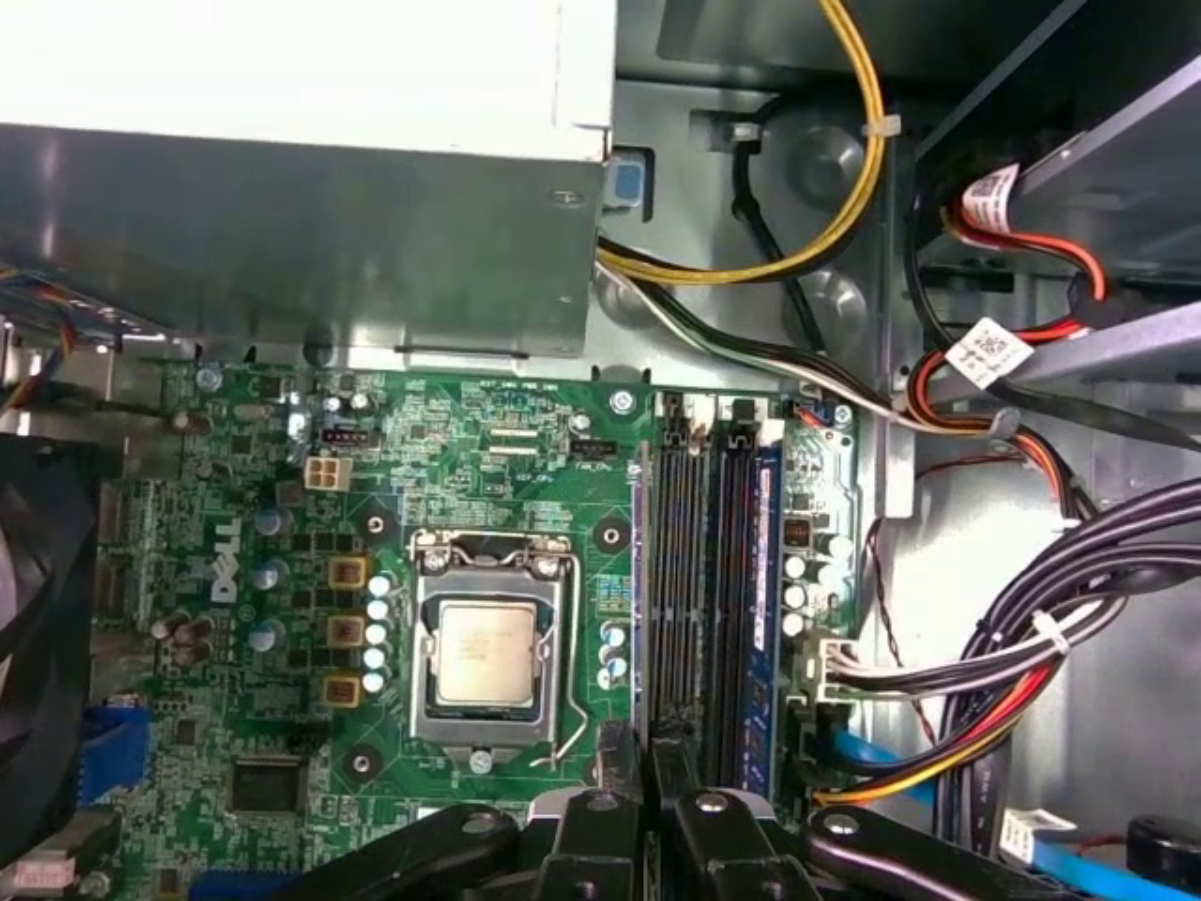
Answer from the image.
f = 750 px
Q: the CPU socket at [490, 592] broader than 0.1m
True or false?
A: false
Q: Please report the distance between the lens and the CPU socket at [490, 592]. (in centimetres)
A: 23.3
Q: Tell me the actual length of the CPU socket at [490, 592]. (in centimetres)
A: 7.0
